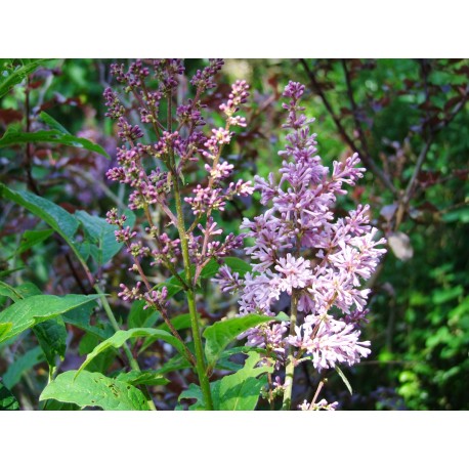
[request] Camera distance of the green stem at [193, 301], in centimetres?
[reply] 72.3 centimetres
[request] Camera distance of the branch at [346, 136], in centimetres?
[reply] 119.2 centimetres
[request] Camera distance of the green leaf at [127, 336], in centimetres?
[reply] 66.9 centimetres
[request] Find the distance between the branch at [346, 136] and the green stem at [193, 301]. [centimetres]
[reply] 51.2 centimetres
